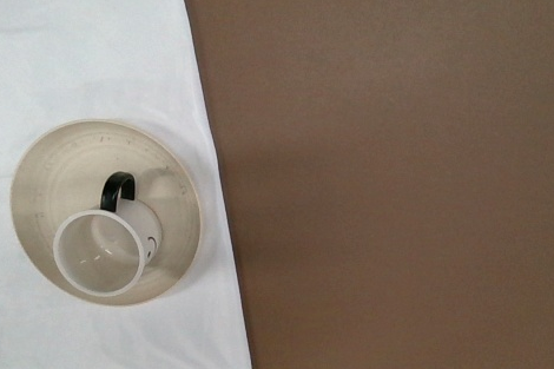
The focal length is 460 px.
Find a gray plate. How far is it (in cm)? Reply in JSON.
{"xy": [52, 179], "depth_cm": 53.9}
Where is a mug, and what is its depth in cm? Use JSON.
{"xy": [104, 255], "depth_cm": 56.7}
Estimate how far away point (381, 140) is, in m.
0.530
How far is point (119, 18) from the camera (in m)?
0.490
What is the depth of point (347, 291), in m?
0.587
